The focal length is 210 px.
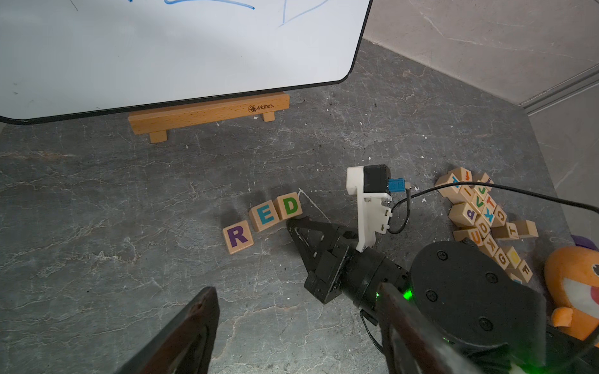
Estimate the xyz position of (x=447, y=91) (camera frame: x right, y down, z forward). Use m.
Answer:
(0.384, -0.234, 0.554)

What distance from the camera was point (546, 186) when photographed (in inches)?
23.49

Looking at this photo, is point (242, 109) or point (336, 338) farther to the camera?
point (336, 338)

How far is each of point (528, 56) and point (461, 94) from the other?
0.589ft

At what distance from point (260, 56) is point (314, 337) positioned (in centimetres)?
34.1

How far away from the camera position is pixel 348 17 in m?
0.280

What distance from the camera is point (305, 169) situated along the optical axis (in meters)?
0.345

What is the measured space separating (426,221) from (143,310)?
0.442m

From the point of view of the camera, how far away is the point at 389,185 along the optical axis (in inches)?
9.36

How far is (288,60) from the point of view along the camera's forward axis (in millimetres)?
281

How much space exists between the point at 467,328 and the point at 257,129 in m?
0.309

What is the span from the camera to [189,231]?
264mm

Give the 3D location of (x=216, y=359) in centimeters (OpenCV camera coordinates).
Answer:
(-9.1, 17.7, 24.1)

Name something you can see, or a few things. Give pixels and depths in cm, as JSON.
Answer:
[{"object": "wooden stand", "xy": [206, 113], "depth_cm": 25.2}]

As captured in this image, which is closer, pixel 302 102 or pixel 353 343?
pixel 353 343

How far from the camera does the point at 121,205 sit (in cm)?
24.7

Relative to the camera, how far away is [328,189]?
350 millimetres

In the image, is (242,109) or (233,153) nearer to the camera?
(242,109)
